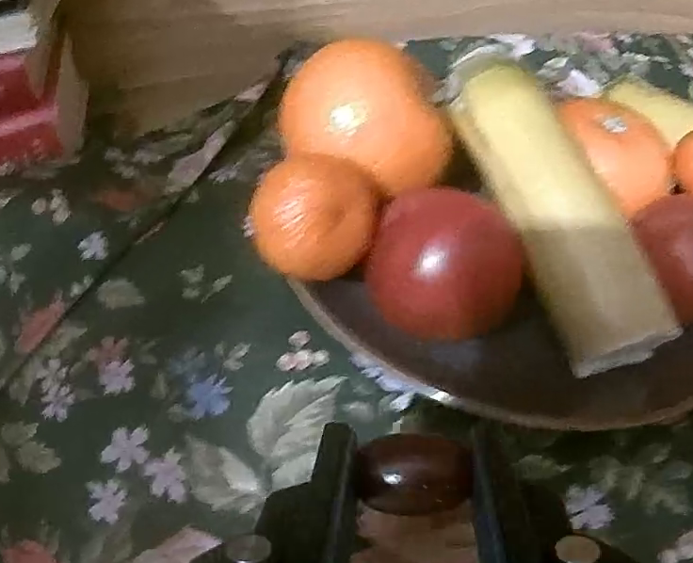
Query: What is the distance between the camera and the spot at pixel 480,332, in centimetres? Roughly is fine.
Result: 17
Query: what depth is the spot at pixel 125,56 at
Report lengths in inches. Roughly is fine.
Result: 12
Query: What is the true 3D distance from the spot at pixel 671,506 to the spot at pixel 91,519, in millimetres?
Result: 169
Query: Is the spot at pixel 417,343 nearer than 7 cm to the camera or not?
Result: no
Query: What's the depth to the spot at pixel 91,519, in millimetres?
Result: 144
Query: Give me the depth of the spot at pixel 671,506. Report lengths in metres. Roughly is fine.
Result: 0.14
